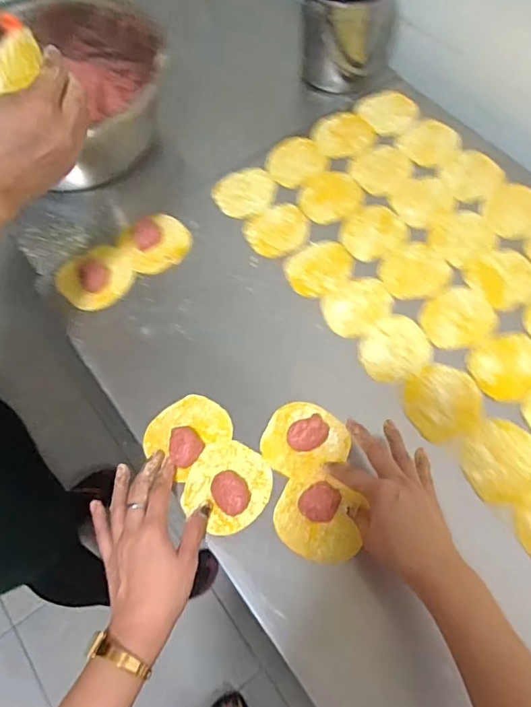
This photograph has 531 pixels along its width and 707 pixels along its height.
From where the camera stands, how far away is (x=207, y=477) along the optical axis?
51.5cm

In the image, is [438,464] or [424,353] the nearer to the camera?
[438,464]

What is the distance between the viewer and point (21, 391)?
1420mm

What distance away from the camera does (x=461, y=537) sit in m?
0.497

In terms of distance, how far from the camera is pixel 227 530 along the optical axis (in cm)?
49.4

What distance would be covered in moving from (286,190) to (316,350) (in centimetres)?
23.3

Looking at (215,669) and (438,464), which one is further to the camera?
(215,669)

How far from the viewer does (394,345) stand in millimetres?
584

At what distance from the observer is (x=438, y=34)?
2.622 feet

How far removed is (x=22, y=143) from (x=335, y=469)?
1.237 ft

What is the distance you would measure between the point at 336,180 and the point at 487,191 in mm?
195

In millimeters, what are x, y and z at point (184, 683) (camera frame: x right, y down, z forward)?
(-171, 698, 1114)

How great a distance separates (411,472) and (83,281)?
0.417m

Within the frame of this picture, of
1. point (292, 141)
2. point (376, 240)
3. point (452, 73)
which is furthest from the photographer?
point (452, 73)

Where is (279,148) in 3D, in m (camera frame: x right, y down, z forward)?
(0.019, -0.278, 0.716)

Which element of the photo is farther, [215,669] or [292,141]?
[215,669]

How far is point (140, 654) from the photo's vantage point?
402mm

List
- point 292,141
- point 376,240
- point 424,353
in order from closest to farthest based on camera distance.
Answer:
point 424,353, point 376,240, point 292,141

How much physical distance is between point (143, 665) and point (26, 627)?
0.945m

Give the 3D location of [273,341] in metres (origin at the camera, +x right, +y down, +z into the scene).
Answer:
(0.009, -0.014, 0.600)

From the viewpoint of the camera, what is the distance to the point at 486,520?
49.9cm

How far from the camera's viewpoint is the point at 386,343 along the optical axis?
0.585 meters

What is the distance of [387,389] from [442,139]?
15.02 inches
